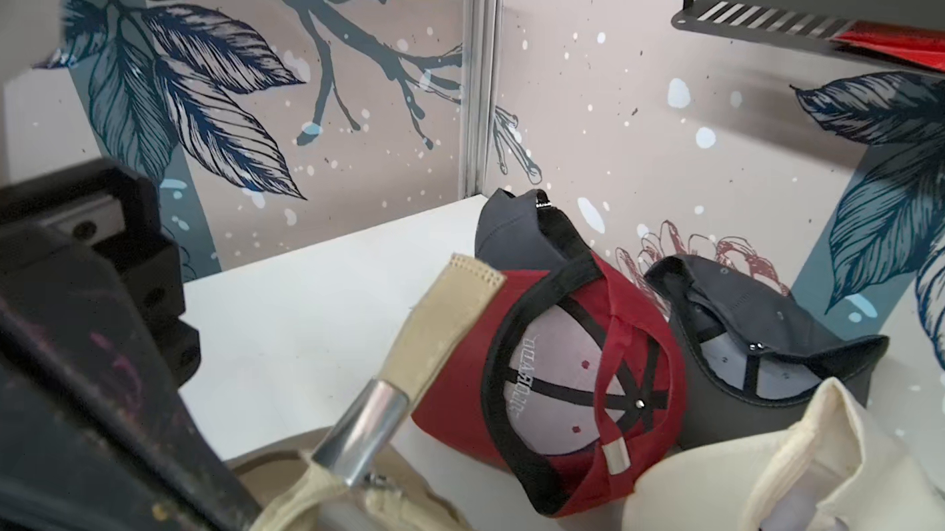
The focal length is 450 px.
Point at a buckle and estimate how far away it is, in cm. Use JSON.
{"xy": [366, 431], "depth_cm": 10.0}
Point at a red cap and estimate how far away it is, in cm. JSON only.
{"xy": [581, 382], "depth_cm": 46.9}
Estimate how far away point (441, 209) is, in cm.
79.1
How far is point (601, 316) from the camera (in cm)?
46.2
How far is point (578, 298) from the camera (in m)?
0.459
